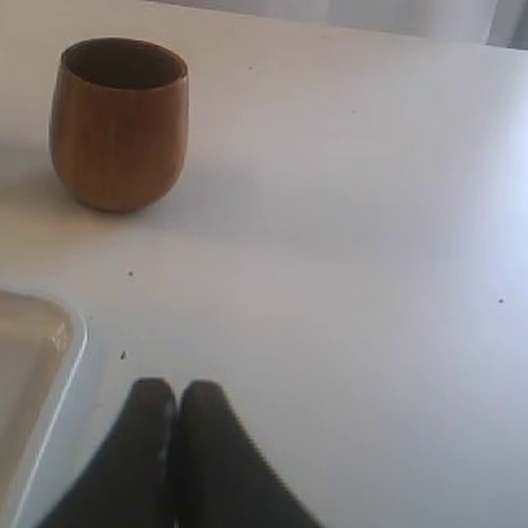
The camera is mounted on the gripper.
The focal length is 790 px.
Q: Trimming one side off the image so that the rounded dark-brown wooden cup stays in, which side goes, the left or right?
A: Right.
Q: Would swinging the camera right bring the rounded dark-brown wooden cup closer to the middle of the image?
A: No.
